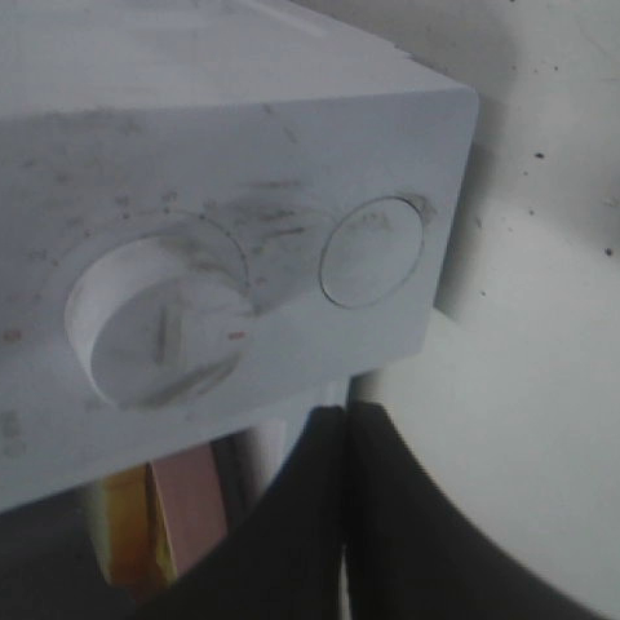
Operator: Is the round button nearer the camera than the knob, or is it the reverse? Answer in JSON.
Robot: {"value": "knob"}
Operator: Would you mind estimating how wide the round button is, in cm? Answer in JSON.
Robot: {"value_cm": 3.5}
